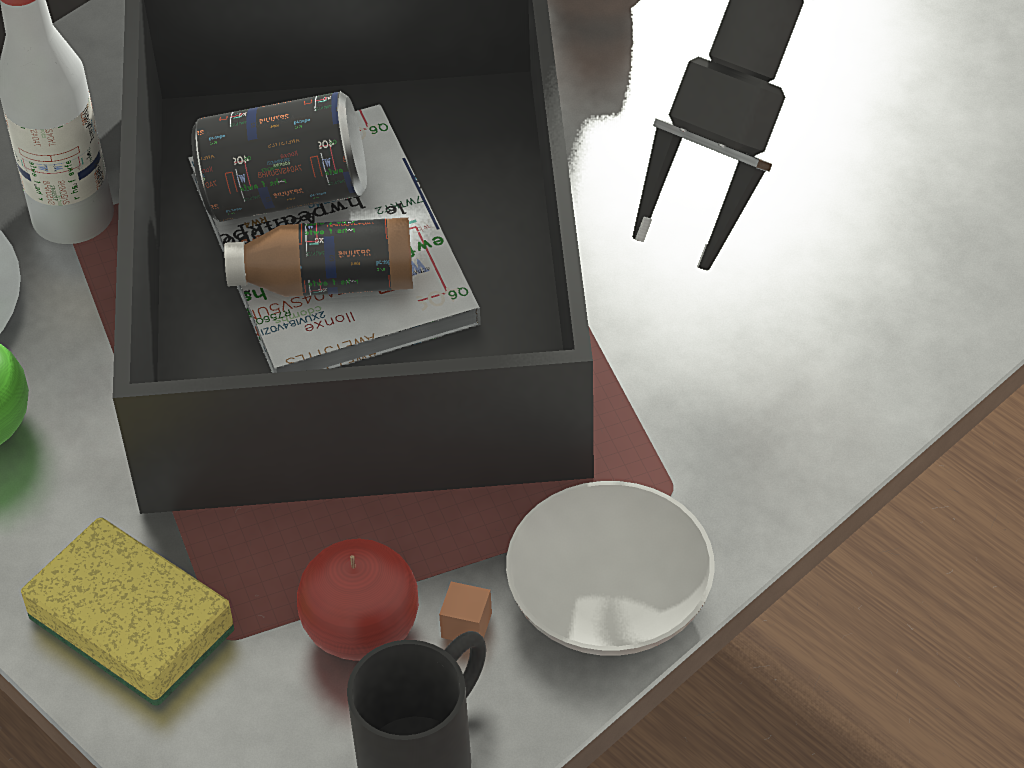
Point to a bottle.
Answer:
(325, 258)

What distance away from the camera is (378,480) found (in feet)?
5.472

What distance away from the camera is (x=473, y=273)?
5.904 ft

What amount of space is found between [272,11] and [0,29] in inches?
13.11

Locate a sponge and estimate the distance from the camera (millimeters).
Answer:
[128,610], 1588 millimeters

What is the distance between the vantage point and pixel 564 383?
5.269 feet

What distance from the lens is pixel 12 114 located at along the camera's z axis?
68.64 inches

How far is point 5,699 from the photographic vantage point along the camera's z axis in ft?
7.689

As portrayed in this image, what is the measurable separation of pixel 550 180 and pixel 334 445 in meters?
0.253

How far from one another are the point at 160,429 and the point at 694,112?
0.397 m

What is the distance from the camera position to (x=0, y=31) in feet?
6.861

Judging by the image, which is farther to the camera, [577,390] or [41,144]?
[41,144]

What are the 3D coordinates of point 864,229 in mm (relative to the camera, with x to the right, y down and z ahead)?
(252, -110, 1820)

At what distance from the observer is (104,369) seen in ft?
5.766

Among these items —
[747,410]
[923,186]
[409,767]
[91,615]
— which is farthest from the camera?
[923,186]

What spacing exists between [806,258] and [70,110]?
524 mm

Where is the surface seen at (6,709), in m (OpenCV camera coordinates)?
(-0.464, 0.299, 2.337)

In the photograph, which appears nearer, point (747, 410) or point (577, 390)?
point (577, 390)

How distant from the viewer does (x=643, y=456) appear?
169.4cm
